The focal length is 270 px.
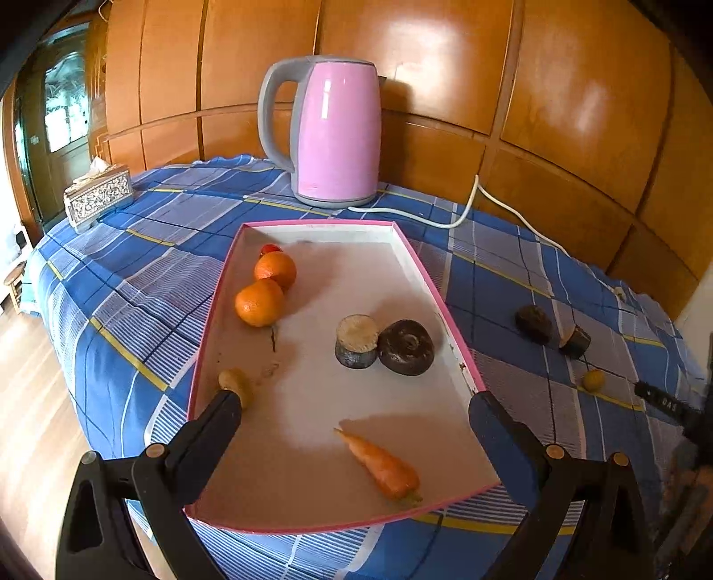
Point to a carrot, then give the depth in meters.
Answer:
[383, 466], 0.137 meters

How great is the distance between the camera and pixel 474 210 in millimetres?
481

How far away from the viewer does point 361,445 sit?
152mm

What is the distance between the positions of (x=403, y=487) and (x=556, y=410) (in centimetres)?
17.8

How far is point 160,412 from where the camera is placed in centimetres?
15.8

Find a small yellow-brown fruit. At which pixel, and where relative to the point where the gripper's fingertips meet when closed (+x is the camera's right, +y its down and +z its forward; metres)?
[234, 379], offset (-0.077, 0.009, 0.030)

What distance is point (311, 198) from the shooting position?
15.76 inches

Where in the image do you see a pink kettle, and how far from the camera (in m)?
(332, 130), 0.327 m

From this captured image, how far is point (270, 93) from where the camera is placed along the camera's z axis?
0.28 metres

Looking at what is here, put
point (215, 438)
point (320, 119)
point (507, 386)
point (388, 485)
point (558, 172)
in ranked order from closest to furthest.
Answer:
point (215, 438), point (388, 485), point (507, 386), point (320, 119), point (558, 172)

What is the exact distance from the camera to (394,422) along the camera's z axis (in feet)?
0.58

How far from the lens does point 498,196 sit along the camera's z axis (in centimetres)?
47.4

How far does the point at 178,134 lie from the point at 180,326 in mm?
812

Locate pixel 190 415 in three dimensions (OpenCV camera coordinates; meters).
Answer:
(-0.097, 0.062, 0.133)

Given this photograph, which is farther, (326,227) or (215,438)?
(326,227)

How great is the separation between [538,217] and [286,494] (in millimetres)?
622

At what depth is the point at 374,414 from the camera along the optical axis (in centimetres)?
17.9

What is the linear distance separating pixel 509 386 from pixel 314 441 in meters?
0.17

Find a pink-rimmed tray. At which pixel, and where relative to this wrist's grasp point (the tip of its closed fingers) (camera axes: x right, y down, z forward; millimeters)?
(434, 290), offset (73, -53, 111)

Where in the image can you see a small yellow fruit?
(594,379)

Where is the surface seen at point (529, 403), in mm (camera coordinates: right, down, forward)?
(156, 83, 199)

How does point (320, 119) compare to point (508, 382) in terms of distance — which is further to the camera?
point (320, 119)

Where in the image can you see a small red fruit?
(269, 248)
